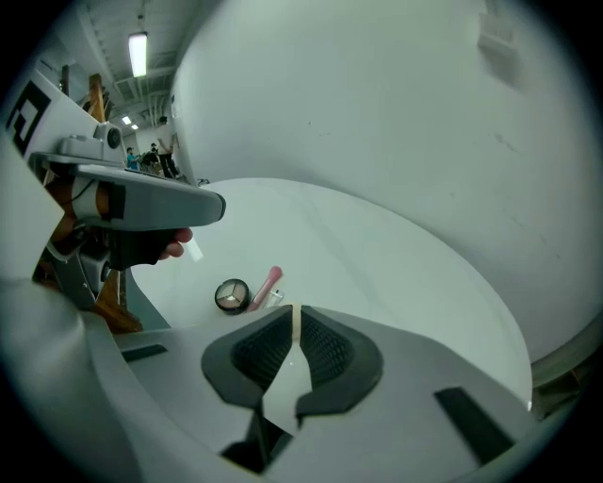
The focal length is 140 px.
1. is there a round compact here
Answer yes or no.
yes
